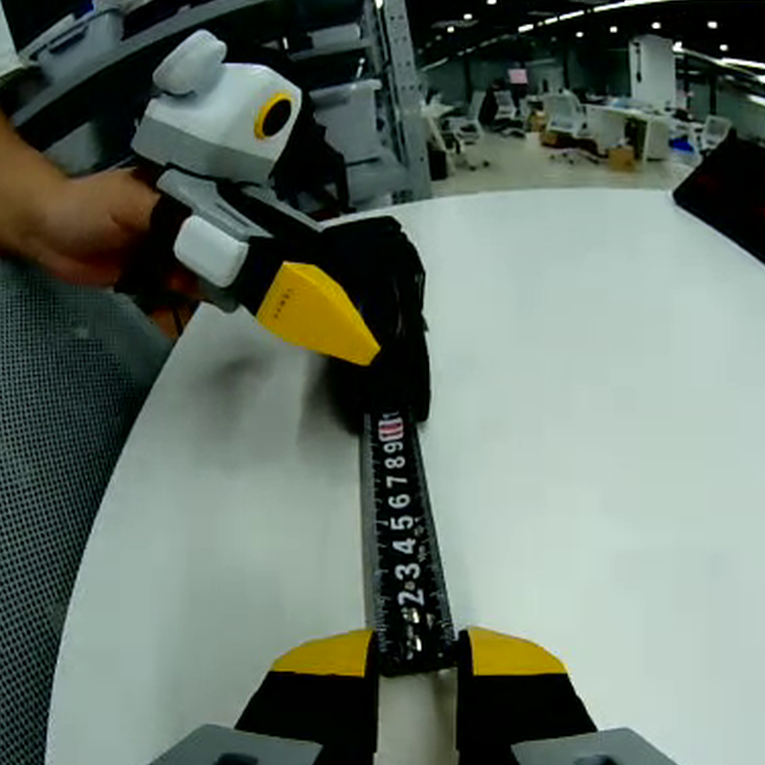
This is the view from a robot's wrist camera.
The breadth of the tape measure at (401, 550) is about 0.023 m.
